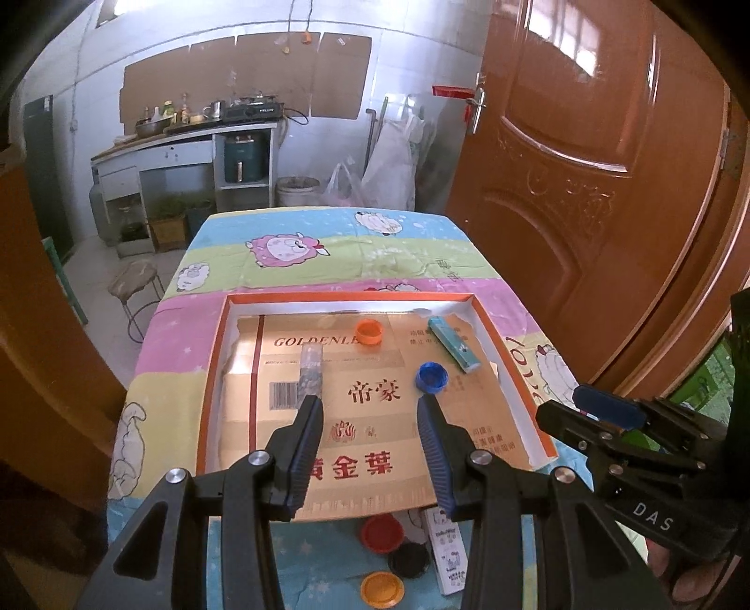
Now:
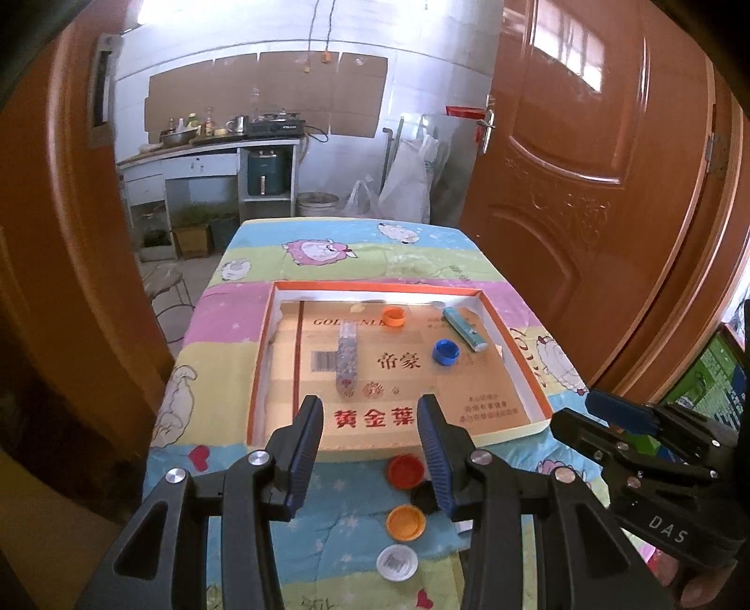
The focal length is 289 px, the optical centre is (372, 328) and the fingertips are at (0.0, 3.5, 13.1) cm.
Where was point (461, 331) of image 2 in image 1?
[449, 348]
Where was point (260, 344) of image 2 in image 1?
[208, 376]
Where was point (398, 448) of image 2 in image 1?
[373, 504]
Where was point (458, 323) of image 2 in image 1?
[446, 337]
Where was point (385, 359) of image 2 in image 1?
[358, 390]
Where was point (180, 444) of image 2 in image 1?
[135, 497]
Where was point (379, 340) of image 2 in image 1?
[351, 365]
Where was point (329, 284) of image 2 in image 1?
[292, 293]
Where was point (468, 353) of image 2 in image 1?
[458, 376]
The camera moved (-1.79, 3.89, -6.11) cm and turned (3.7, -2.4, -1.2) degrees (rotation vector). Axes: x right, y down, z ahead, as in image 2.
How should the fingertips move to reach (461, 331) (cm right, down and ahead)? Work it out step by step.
Match in image 1: (449, 348)
Lens distortion: small
Corrected for the turn = (449, 348) rotated by (-3.7, 2.4, 1.2) degrees = (462, 369)
Shift in y = 369 - 331 = 38 px
Pixels from centre = 369 - 328 = 41 px
Depth = (focal length * move down - pixels from centre * move ahead) / shift = (289 * 3.89 - 41 * (-6.11)) / 38 = (1124.21 - (-250.51)) / 38 = 1374.72 / 38 = 36.2 cm
Right of the camera: about 11.4 cm
Down from the camera: about 0.5 cm
From the fingertips = (right, down, depth) - fingertips = (11.4, 0.5, 36.2) - (0.0, 3.5, 13.1) = (11.4, -3.0, 23.1) cm
If I closed now, would that point be between the fingertips? no
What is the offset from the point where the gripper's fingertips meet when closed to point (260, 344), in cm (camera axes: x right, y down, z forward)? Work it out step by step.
Match in image 1: (208, 376)
Lens distortion: too large to triangulate
Estimated depth: about 27.5 cm
Right of the camera: about -11.3 cm
Down from the camera: about 1.6 cm
From the fingertips = (right, down, depth) - fingertips = (-11.3, 1.6, 27.5) - (0.0, 3.5, 13.1) = (-11.3, -1.9, 14.4) cm
If I closed now, would that point be between the fingertips? no
